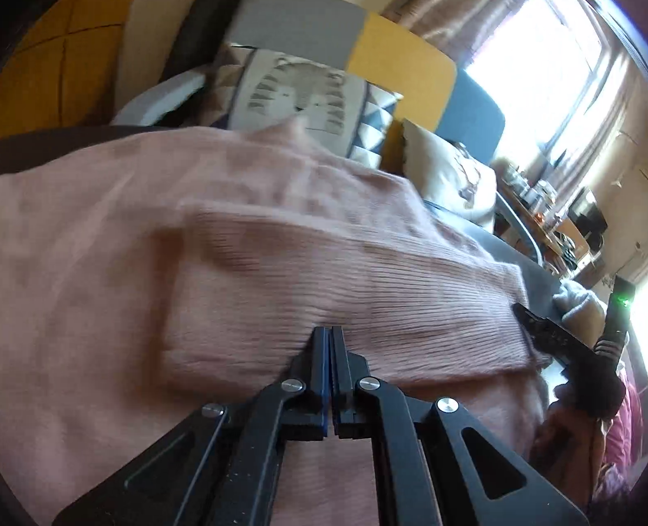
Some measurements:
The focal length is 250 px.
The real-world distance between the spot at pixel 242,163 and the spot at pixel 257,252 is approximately 10 cm.
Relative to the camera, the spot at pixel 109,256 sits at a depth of 11 cm.
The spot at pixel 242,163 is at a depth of 19 cm.
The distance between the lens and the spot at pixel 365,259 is 16 cm.
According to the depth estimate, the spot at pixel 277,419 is 6 cm from the camera.
